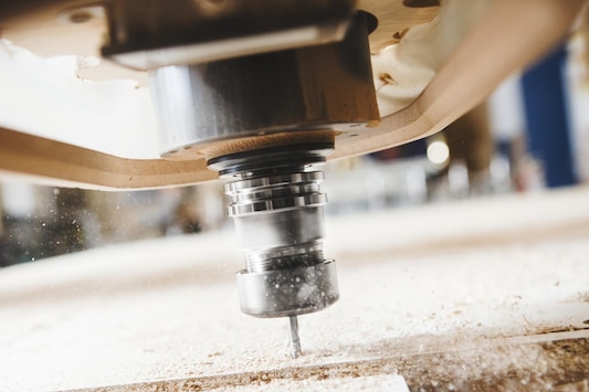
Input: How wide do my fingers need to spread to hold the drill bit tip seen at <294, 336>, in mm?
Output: 6 millimetres
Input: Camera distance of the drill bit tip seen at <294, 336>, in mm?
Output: 475 millimetres
